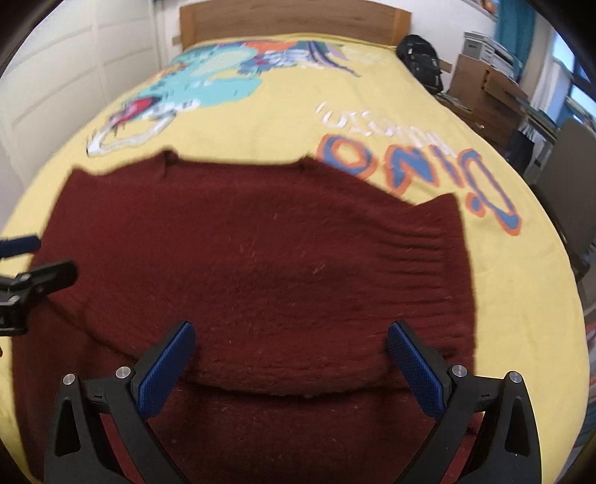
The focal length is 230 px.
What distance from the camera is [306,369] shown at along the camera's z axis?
0.123 m

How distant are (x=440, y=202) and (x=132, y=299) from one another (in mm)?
282

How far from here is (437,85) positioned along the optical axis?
0.994m

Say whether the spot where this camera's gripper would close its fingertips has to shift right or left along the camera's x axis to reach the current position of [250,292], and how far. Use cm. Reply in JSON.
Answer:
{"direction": "left", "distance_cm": 2.9}

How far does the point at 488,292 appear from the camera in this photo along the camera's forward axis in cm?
17.0

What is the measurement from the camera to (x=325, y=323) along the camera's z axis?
0.142 meters

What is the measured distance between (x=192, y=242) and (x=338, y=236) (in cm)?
11.5

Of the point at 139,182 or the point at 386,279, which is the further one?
the point at 139,182

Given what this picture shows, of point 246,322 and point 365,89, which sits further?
point 365,89

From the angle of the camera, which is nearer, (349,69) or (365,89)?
(365,89)

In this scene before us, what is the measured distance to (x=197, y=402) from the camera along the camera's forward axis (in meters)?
0.117

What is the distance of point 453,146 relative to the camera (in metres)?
0.357

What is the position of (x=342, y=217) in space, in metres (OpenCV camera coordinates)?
(0.040, -0.030, 0.182)

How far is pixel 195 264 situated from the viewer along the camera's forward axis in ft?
0.525

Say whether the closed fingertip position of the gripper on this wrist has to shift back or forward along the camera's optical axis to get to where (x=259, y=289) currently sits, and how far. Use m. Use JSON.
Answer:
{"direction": "forward", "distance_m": 0.021}

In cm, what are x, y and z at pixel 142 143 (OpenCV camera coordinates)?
(-26.2, -19.2, 30.3)

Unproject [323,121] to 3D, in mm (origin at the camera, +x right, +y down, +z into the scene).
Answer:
(49, -218, 332)

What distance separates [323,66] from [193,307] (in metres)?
0.964

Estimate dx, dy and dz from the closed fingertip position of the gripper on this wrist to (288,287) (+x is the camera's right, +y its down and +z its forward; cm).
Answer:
(-0.4, -1.4, 2.2)

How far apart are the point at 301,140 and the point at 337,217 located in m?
0.168

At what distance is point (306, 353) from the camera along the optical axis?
0.130 metres

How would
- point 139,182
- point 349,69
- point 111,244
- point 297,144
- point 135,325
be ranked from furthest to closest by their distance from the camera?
point 349,69, point 297,144, point 139,182, point 111,244, point 135,325

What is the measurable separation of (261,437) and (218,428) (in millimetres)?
28

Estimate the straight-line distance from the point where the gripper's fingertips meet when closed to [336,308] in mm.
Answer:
32

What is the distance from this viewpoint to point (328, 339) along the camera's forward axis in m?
0.136

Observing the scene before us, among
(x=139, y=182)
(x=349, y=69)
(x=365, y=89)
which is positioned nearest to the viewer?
(x=139, y=182)

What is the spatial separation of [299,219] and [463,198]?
0.239m
